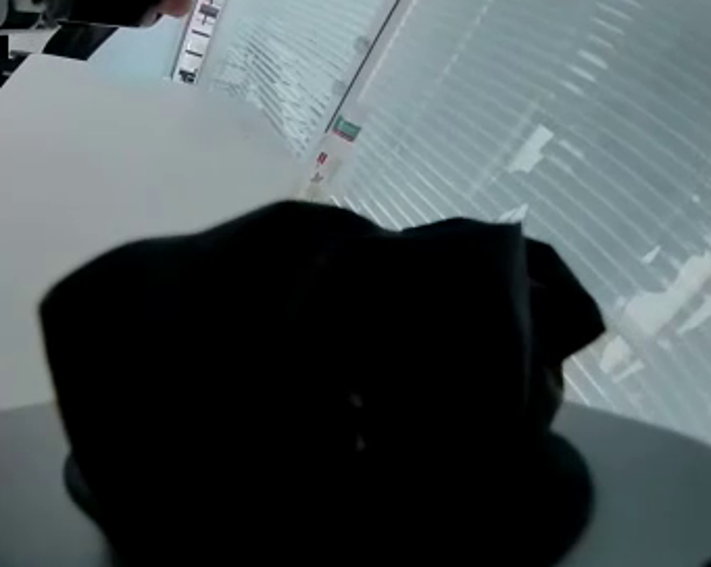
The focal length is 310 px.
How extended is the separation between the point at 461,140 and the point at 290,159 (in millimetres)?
365

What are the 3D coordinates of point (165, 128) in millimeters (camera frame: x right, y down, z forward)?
(-328, -253, 441)

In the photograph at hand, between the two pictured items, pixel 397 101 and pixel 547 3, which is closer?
pixel 547 3

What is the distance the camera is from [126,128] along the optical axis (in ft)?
1.247

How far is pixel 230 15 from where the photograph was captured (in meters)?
0.938

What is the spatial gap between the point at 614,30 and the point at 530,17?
12.0cm

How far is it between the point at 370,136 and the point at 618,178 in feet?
1.373

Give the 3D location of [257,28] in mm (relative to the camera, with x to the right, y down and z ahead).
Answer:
(-329, -832, 794)

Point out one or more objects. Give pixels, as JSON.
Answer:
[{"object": "folded black umbrella", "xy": [305, 392]}]

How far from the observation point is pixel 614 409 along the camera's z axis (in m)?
0.340

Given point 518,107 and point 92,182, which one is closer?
point 92,182

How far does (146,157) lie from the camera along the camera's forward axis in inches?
14.42

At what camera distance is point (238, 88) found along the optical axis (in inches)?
35.51

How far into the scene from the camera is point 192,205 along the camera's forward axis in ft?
1.179

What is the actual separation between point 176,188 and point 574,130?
520mm

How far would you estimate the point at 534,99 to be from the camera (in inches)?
13.48

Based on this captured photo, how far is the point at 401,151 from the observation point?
0.510 m

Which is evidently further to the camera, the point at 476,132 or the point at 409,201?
the point at 409,201
